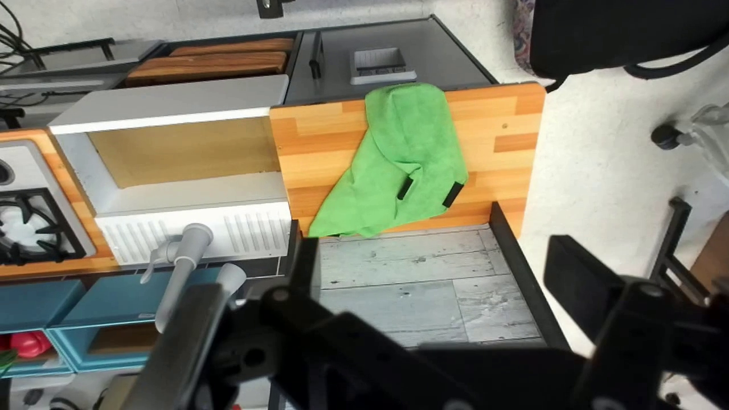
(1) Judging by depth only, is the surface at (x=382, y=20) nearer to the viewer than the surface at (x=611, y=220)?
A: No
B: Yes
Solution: B
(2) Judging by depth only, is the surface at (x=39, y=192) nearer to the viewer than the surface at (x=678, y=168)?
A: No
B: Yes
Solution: B
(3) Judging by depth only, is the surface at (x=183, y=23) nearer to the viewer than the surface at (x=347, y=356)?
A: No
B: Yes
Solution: A
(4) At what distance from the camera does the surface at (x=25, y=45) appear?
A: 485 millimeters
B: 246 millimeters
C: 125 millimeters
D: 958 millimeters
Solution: D
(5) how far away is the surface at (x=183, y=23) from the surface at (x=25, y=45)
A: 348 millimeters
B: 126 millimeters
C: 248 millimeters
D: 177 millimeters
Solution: A
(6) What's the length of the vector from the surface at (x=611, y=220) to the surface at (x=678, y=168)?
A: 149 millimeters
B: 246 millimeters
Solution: B
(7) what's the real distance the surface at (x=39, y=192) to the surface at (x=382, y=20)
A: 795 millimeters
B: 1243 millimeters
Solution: A
